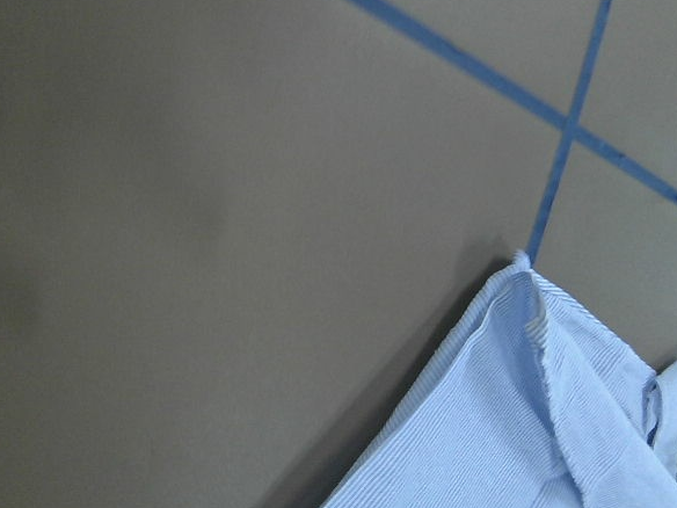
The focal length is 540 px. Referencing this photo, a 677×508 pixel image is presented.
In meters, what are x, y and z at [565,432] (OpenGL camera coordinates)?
(0.129, -0.101, -0.304)

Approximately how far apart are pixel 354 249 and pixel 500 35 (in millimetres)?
132

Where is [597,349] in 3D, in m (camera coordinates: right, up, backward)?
(0.157, -0.058, -0.325)

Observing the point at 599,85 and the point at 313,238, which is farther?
the point at 599,85

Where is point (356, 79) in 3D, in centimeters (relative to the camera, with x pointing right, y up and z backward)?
(0.8, 7.7, -23.8)

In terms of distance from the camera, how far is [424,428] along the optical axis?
0.851ft

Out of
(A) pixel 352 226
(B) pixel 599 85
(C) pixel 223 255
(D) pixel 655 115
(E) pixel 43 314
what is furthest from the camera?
(D) pixel 655 115

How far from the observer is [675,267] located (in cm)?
36.7

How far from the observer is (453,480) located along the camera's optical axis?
27.2 cm

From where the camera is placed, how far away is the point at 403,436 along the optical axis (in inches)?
9.98

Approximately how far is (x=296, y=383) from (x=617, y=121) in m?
0.242

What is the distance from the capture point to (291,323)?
0.777 ft

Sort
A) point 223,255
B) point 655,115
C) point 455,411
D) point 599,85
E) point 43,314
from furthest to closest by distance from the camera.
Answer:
point 655,115 → point 599,85 → point 455,411 → point 223,255 → point 43,314

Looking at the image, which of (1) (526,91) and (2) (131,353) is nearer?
(2) (131,353)

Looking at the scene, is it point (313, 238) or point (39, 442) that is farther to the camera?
point (313, 238)

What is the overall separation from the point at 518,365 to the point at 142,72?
0.227m

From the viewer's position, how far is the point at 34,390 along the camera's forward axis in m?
0.194

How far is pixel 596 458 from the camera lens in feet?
1.035

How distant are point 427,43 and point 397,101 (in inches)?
1.23

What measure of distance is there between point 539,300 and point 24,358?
0.238 meters

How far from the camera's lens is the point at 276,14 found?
220mm

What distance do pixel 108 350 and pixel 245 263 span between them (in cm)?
6.2

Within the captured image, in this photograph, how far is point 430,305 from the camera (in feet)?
0.882
